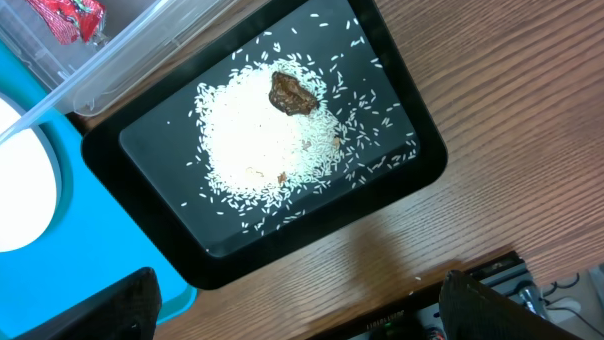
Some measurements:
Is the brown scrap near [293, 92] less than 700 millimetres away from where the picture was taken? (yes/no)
Yes.
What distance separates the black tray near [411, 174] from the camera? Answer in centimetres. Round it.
30 centimetres.
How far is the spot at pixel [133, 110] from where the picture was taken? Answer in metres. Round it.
0.30 metres.
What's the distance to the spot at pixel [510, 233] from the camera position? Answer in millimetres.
328 millimetres.
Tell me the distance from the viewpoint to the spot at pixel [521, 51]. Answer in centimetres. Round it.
27 centimetres.
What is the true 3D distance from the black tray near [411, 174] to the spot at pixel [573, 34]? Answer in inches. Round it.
7 inches.
